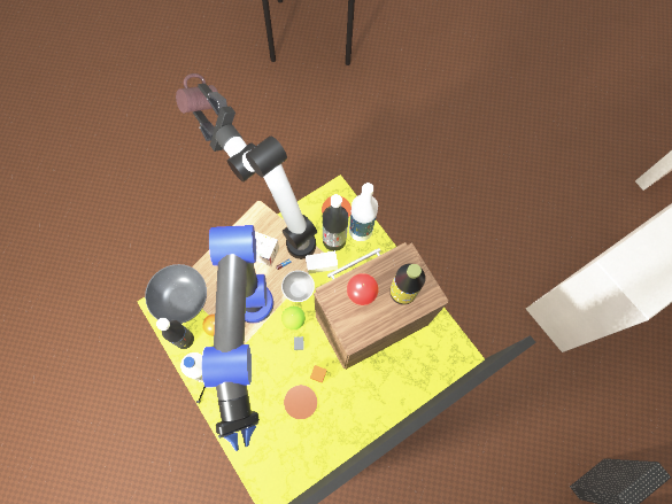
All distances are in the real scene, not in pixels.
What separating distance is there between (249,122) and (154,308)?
1299 millimetres

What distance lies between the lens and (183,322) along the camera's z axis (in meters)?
1.548

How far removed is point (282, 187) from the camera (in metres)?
1.391

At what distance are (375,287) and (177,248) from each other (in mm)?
1349

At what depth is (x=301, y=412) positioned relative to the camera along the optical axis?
1.525 metres

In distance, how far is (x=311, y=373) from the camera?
1529 millimetres

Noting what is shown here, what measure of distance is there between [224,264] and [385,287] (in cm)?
41.0

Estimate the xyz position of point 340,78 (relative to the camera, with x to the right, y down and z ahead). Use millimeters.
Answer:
(21, -868, 2695)

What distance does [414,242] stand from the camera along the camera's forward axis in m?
2.408

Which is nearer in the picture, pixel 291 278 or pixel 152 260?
pixel 291 278

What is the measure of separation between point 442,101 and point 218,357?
6.340 ft

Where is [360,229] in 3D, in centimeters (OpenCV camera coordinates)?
(7.1, -6.9, 161.3)

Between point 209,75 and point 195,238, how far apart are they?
88.4cm

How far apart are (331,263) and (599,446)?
4.472 feet

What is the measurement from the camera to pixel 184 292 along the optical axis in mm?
1636

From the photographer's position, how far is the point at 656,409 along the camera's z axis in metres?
2.190

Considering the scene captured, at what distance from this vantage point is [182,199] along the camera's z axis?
2.458 m

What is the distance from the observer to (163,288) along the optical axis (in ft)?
5.346

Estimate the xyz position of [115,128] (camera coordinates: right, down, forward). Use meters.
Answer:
(-1.082, -0.608, 2.580)
